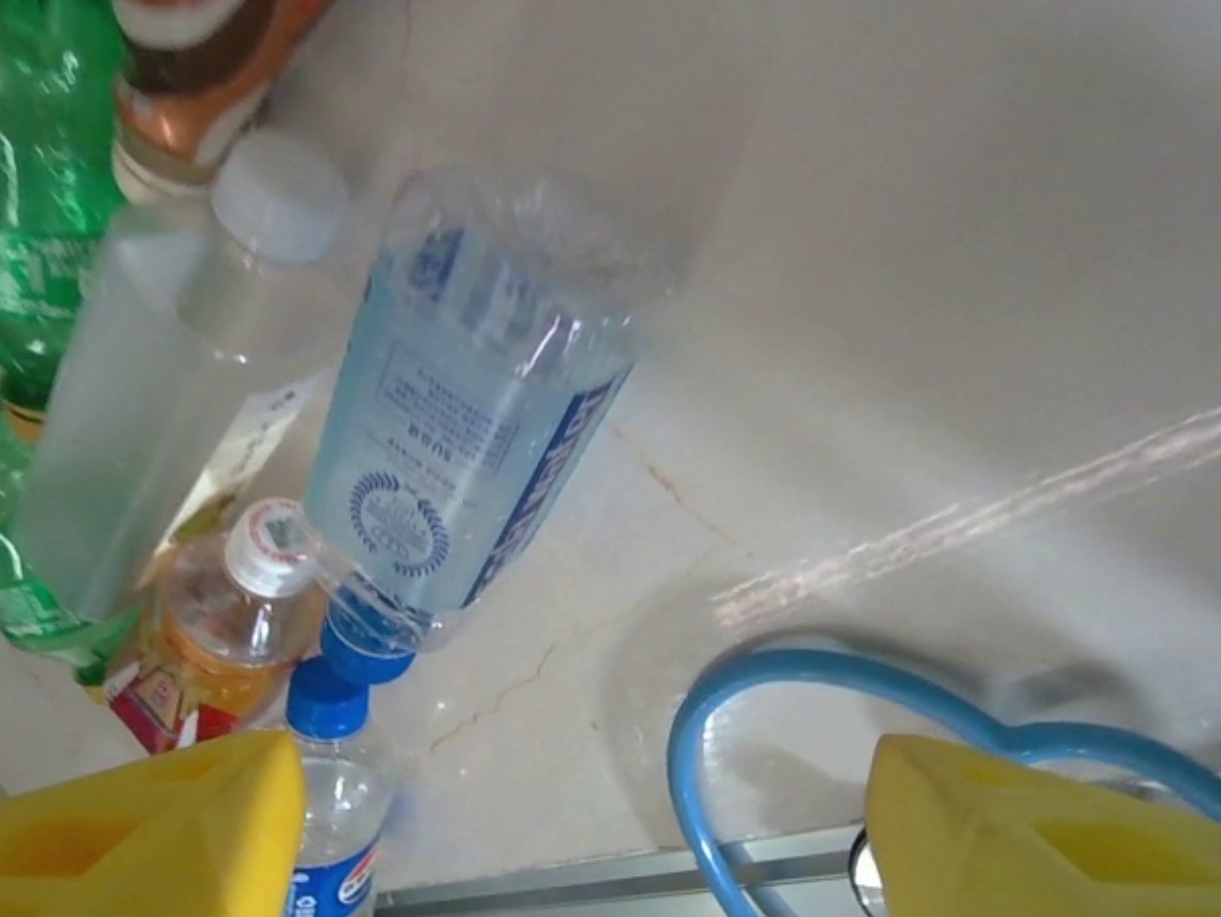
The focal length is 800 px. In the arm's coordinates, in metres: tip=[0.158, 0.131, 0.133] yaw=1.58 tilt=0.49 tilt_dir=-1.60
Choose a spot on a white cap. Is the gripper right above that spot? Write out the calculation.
White cap: pixel (280, 197)
Spot straight below the gripper: (825, 431)
Gap right in the picture ≈ -0.130 m
Gap up in the picture ≈ 0.050 m
Picture right, in the arm's axes = (cos(yaw), sin(yaw)) = (cos(1.58), sin(1.58)) = (-0.009, 1.000)
Picture up, in the arm's axes = (-sin(yaw), cos(yaw)) = (-1.000, -0.009)
Move = gap right × picture right + gap up × picture up = -0.130 × (-0.009, 1.000) + 0.050 × (-1.000, -0.009) = (-0.049, -0.130) m
Target = tip + move = (0.158, 0.131) + (-0.049, -0.130) = (0.109, 0.001) m
Length of the move = √((-0.049)² + (-0.130)²) = 0.139 m
Lined up (within 0.02 m)? 0.139 ≥ 0.02, so no
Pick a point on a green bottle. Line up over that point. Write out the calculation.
Green bottle: pixel (23, 69)
Spot straight below the gripper: (825, 431)
Gap right in the picture ≈ -0.208 m
Gap up in the picture ≈ 0.080 m
Picture right, in the arm's axes = (cos(yaw), sin(yaw)) = (cos(1.58), sin(1.58)) = (-0.009, 1.000)
Picture up, in the arm's axes = (-sin(yaw), cos(yaw)) = (-1.000, -0.009)
Move = gap right × picture right + gap up × picture up = -0.208 × (-0.009, 1.000) + 0.080 × (-1.000, -0.009) = (-0.078, -0.209) m
Target = tip + move = (0.158, 0.131) + (-0.078, -0.209) = (0.080, -0.078) m
Length of the move = √((-0.078)² + (-0.209)²) = 0.223 m
Already lined up (within 0.02 m)? 0.223 ≥ 0.02, so no
